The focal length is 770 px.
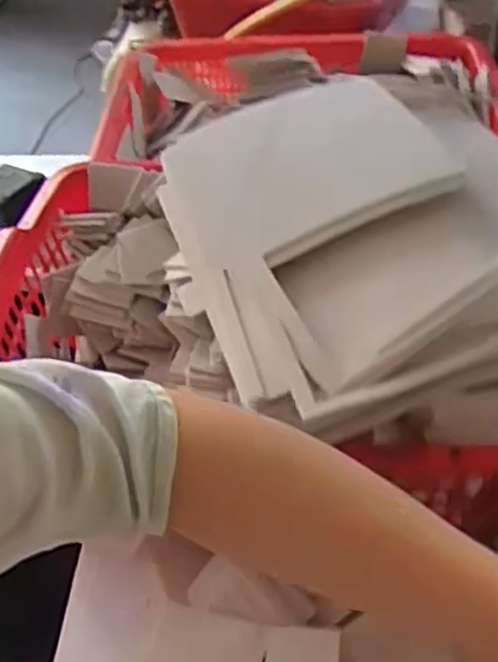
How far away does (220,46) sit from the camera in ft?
3.38

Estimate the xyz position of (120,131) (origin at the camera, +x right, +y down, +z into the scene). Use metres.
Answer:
(-0.159, -0.248, 0.979)

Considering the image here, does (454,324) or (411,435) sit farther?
(411,435)

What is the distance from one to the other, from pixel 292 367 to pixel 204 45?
2.312ft

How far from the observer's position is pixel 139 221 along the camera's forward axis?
2.373ft

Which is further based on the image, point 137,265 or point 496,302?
point 137,265

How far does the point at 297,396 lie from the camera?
1.521 ft

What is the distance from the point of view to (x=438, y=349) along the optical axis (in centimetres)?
45.8

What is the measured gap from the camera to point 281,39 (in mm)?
1009

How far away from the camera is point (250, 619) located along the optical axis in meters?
0.54

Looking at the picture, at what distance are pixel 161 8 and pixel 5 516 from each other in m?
2.07

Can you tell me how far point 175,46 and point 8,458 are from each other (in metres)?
0.89

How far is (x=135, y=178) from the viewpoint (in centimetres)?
71.8

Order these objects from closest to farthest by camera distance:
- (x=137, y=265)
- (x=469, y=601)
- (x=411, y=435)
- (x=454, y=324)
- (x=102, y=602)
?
(x=469, y=601)
(x=454, y=324)
(x=411, y=435)
(x=102, y=602)
(x=137, y=265)

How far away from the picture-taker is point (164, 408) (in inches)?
14.27

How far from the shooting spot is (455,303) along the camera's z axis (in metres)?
0.47

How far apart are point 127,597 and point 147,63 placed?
0.68 metres

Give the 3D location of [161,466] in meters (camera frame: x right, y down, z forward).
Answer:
(-0.041, 0.064, 0.359)

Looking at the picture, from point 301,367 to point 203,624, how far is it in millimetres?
217

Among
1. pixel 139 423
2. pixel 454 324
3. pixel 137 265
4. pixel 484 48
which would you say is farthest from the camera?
pixel 484 48

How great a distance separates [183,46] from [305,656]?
2.764ft

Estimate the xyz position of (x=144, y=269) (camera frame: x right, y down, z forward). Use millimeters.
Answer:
(-90, -52, 672)

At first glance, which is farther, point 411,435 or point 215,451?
point 411,435
